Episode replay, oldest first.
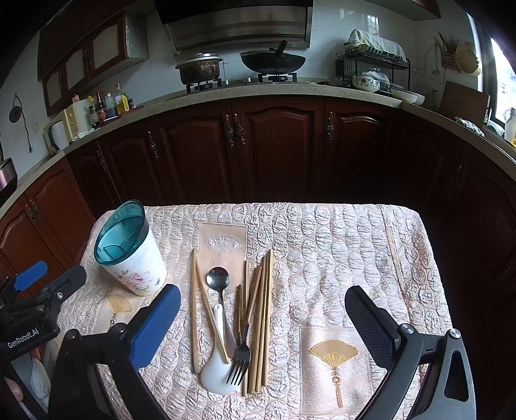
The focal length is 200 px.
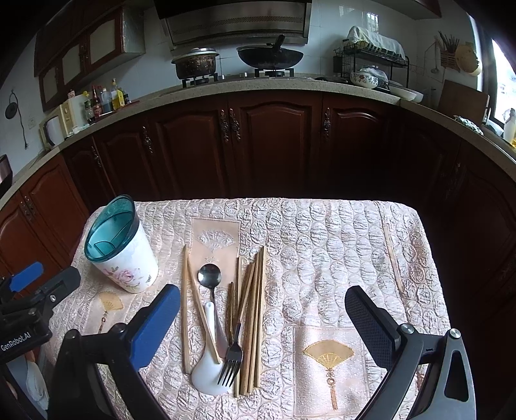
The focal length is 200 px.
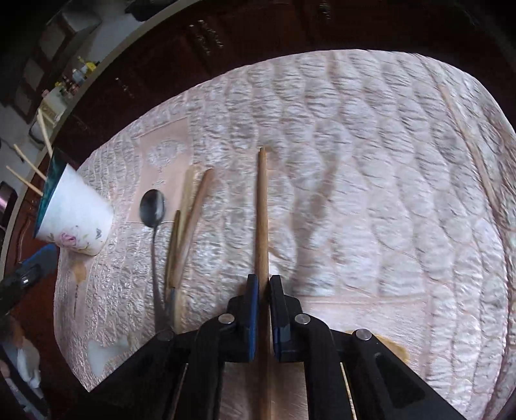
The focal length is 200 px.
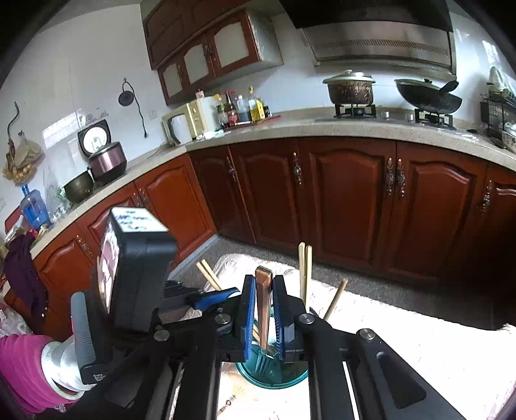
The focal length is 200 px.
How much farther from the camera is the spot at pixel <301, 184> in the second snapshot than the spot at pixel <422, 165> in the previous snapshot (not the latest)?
858 millimeters
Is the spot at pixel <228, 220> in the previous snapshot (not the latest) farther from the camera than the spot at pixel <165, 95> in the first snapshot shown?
No
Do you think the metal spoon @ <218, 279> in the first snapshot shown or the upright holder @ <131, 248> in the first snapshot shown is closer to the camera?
The upright holder
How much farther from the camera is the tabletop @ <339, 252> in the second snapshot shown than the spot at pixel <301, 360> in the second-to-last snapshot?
269 millimeters
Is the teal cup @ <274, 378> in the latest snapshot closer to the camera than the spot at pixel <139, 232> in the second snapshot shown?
Yes
